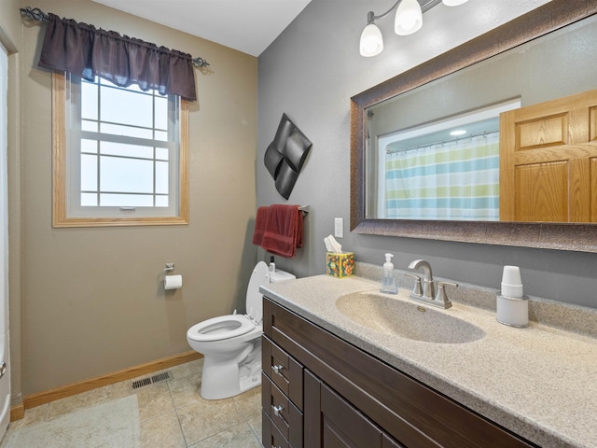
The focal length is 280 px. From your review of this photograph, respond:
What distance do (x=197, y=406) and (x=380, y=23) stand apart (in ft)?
7.83

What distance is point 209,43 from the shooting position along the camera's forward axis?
2.27 m

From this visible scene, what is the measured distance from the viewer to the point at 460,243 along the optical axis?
1105 mm

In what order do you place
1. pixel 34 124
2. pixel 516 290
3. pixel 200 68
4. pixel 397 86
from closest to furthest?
pixel 516 290 < pixel 397 86 < pixel 34 124 < pixel 200 68

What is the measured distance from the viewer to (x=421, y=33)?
1211mm

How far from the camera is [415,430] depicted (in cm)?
66

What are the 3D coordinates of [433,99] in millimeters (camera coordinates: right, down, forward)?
(575, -531, 1199)

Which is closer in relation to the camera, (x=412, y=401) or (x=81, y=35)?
(x=412, y=401)

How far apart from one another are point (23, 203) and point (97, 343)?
3.33ft

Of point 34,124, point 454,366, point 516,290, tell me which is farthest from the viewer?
point 34,124

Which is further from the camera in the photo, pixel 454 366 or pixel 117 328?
pixel 117 328

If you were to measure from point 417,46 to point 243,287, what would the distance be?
2.12 metres

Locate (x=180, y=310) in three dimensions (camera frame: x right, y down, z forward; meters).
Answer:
(-0.93, 0.68, 2.21)

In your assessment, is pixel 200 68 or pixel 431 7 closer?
pixel 431 7

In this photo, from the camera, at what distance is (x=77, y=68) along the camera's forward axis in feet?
5.79

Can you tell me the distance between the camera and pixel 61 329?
183cm

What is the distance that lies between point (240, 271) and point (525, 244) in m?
2.04

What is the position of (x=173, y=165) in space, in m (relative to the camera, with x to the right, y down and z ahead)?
(-0.98, -0.46, 2.21)

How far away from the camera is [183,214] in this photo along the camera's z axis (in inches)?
86.4

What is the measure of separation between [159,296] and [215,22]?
2.07m

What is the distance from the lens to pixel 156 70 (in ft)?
6.63

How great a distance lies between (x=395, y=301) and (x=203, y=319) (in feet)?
5.66

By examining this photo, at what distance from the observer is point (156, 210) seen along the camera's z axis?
7.04 feet
